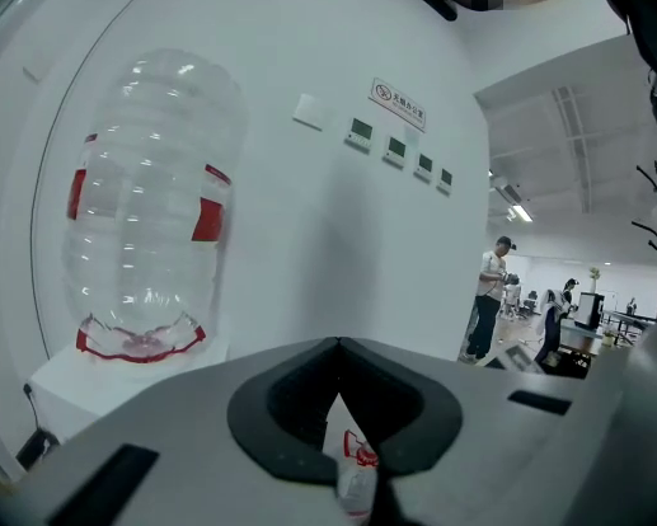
**Which object has the greater depth, the spot at <230, 286> or the spot at <388, 221>?**
the spot at <388, 221>

**The spot at <263, 276> — depth (millimetres)?**
448 millimeters

**Any idea how far the spot at <262, 369> is from the spot at <365, 187> (millimetres)?**
526 millimeters

**Which of these two is further from the camera: the spot at <262, 369>, the spot at <280, 75>?**
the spot at <280, 75>

**how far the spot at <280, 75> from the spot at <388, 221>
(Unit: millimetres)**
532 millimeters

**Tell me the distance between the spot at <230, 286> and the spot at <364, 182>. (Unit: millimetres)**
444 millimeters

**What's the distance to the spot at <364, 182> from the camera position (millimetres)?**
509 millimeters

